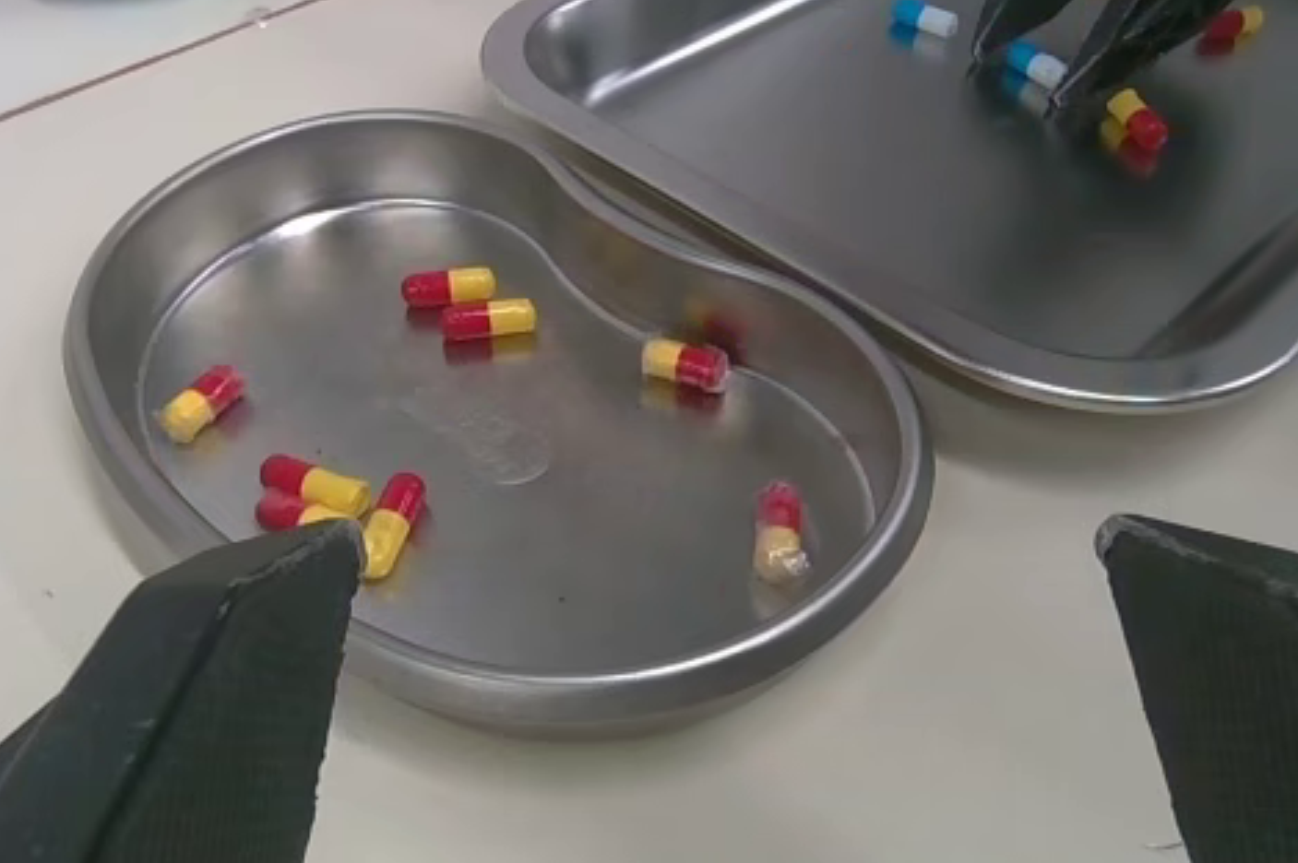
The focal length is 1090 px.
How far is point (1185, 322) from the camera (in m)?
0.238
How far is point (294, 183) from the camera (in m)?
0.256
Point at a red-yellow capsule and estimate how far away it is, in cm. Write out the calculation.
Position in the image: (214, 391)
Edges: (168, 430), (237, 374)
Size in pixels = sqrt((237 - 168)^2 + (430 - 374)^2) = 89 px
Actual size ≈ 1.8 cm
Depth = focal length * actual size / size in pixels = 1090 * 1.8 / 89 = 22.0 cm
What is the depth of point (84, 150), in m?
0.286
